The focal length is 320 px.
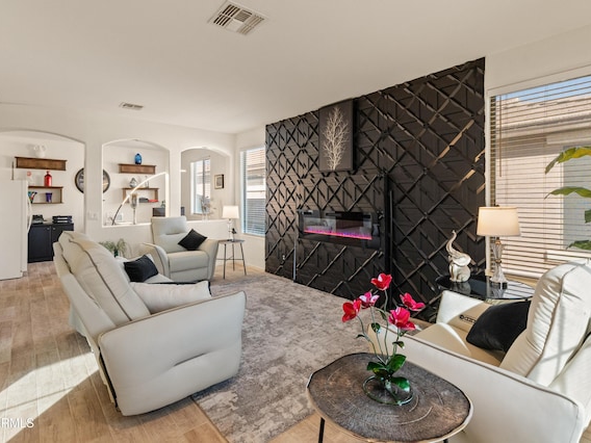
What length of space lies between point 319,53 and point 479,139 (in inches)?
70.2

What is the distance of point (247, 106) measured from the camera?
4847mm

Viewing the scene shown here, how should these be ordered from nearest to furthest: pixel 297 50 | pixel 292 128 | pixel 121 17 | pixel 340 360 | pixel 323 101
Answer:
pixel 340 360, pixel 121 17, pixel 297 50, pixel 323 101, pixel 292 128

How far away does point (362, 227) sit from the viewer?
4.33 m

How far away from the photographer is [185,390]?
2.04m

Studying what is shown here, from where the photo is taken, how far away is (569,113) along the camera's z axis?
2695 millimetres

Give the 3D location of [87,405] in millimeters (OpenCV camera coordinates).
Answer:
(-1357, 1200, 2088)

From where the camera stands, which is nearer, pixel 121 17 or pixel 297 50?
pixel 121 17

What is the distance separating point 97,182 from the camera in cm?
528

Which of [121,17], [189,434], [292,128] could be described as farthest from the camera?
[292,128]

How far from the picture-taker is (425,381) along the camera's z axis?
1280 mm

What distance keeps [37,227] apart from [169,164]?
3518 millimetres

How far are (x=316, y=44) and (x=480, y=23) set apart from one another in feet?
4.34

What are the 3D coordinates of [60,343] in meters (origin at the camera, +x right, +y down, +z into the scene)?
(-2.20, 1.14, 2.99)

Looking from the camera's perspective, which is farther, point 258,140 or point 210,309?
point 258,140

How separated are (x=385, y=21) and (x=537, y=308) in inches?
91.8

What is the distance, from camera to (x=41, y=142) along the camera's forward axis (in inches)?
288

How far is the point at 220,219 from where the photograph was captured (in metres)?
6.97

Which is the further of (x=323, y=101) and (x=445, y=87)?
(x=323, y=101)

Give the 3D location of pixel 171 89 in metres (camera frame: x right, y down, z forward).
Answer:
(-1.60, -1.69, 4.12)

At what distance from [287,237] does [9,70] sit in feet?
13.6

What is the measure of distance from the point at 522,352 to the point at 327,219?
12.0ft

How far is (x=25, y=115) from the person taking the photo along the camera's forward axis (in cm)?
466
